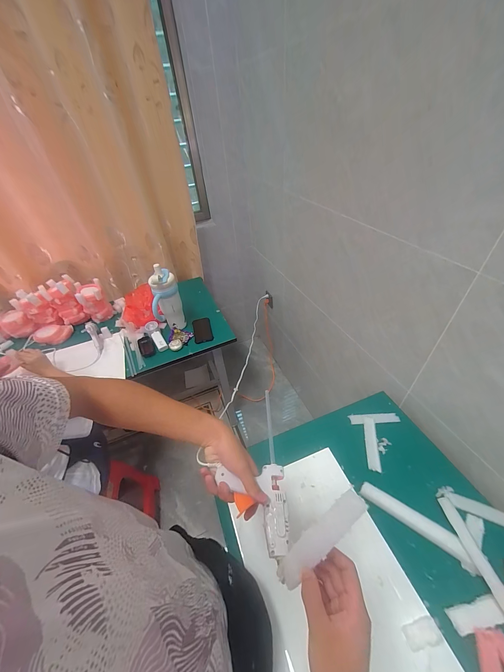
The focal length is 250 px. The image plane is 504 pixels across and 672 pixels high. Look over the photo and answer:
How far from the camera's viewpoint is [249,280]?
175.9cm

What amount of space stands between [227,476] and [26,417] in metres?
0.279

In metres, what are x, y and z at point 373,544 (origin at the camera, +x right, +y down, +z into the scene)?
(0.256, 0.440, 0.531)

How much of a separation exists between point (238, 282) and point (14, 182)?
3.886 ft

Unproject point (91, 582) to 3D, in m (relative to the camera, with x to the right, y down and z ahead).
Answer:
(-0.137, 0.210, 0.214)

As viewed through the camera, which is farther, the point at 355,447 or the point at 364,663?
the point at 355,447

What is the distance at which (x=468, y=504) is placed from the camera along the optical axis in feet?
1.907

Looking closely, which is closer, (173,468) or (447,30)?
(447,30)

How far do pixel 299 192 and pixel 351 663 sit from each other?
1555mm

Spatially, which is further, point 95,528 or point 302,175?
point 302,175

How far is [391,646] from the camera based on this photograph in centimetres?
44.3

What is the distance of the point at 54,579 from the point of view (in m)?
0.190

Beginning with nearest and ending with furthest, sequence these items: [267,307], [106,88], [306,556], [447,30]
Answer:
[306,556] → [447,30] → [106,88] → [267,307]

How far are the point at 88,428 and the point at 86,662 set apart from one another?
29.19 inches

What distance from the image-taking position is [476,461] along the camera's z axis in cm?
63.9

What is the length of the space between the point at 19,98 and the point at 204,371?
62.46 inches

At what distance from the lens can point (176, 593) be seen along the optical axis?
29.2cm

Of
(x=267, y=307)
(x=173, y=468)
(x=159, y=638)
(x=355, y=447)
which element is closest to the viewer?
(x=159, y=638)

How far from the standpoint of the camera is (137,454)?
1.563 m

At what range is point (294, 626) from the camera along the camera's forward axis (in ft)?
1.586

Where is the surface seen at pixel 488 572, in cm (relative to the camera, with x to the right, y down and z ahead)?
(45.1, 45.1, 48.0)

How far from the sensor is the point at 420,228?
568 mm

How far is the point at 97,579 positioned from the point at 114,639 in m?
0.044
